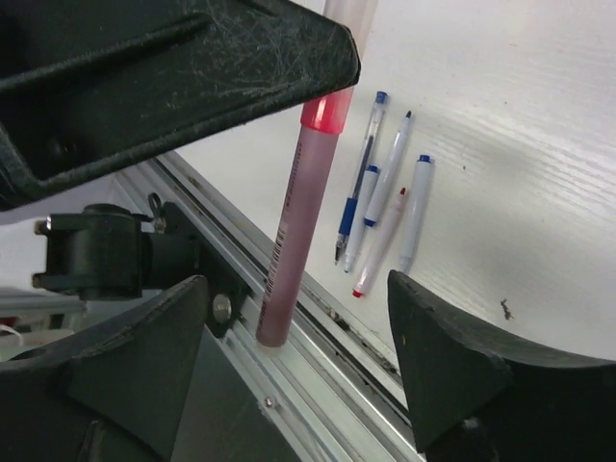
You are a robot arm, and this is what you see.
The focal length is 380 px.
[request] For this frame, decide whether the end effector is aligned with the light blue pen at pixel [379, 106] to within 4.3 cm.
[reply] no
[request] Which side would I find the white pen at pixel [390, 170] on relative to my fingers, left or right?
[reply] right
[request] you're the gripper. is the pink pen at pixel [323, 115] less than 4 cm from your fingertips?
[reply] no
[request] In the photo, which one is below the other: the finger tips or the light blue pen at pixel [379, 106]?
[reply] the finger tips
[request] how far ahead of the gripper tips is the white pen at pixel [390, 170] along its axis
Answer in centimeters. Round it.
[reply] 13 cm
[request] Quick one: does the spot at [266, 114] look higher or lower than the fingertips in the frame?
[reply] higher
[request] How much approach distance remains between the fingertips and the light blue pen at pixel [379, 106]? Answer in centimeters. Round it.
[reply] 18 cm
